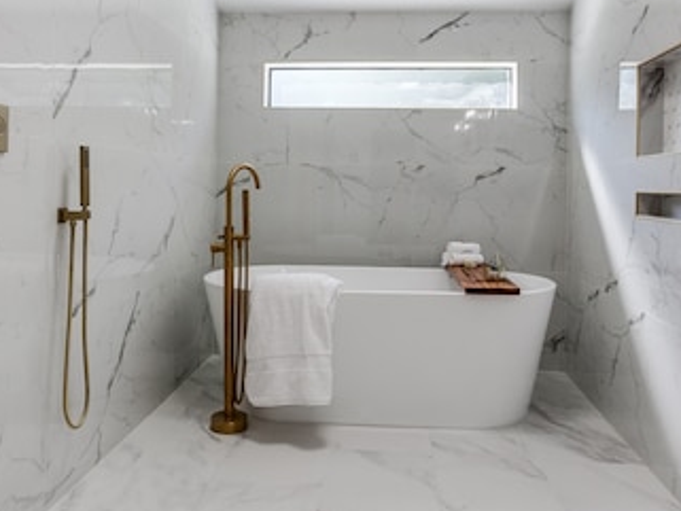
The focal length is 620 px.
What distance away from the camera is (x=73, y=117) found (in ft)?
6.36

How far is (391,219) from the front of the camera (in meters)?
3.70

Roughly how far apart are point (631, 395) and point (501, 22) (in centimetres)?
218

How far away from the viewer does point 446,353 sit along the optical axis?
8.84ft

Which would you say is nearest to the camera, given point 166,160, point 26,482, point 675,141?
point 26,482

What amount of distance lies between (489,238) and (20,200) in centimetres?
265

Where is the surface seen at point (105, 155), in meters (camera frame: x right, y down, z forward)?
(-0.84, -0.36, 2.16)

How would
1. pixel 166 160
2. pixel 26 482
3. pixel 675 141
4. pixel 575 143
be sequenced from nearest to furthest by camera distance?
pixel 26 482, pixel 675 141, pixel 166 160, pixel 575 143

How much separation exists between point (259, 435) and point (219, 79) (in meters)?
2.12

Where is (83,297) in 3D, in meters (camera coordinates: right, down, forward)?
(-0.84, 0.13, 2.04)

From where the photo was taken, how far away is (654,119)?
7.94 feet

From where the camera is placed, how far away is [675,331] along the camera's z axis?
211cm

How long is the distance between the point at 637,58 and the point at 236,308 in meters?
1.95

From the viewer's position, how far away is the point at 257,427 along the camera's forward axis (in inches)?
108

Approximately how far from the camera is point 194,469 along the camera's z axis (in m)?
2.33

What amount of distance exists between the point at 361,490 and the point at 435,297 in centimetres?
83

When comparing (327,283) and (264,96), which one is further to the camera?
(264,96)

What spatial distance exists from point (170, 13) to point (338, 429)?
200 centimetres

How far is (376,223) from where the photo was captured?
3706mm

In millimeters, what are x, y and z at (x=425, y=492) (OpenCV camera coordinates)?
(283, 789, 2213)

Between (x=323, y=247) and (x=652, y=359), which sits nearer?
(x=652, y=359)

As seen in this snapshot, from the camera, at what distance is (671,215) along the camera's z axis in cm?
223

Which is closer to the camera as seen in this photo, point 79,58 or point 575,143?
point 79,58
